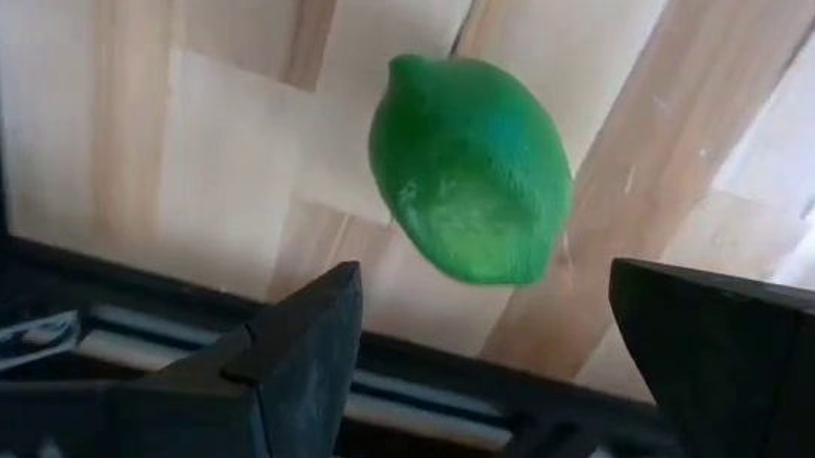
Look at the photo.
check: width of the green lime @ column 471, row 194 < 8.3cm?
Yes
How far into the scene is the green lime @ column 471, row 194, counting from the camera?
Around 115mm
